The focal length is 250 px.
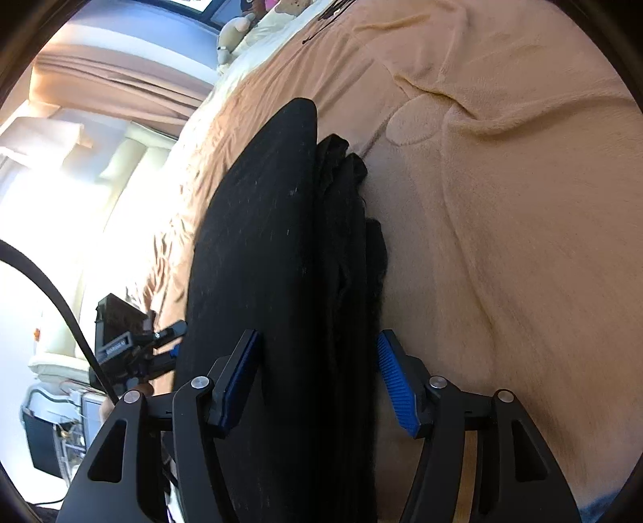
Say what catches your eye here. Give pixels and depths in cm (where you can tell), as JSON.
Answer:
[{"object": "blanket", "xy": [502, 200], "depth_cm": 10.9}, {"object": "pants", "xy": [281, 262]}]

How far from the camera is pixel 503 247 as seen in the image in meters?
0.102

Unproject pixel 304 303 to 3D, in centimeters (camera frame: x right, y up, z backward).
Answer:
(-0.6, -1.3, -11.3)

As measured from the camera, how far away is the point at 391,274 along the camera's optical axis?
149 millimetres

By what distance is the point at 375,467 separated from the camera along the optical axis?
0.106 metres

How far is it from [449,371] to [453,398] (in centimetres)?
4.9

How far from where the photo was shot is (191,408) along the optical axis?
0.187 ft

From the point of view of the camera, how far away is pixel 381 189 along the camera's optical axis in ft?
0.586

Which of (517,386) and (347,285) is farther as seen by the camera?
(347,285)

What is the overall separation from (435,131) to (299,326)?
0.547 feet

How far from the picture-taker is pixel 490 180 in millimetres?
117

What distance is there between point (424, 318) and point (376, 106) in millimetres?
215

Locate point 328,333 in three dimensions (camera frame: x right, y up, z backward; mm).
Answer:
(5, -27, -115)

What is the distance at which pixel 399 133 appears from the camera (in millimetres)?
182

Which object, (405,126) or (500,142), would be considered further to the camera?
(405,126)

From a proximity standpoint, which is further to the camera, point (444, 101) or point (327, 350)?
point (444, 101)

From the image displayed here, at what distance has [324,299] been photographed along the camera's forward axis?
120 millimetres

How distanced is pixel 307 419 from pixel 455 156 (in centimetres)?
17.1
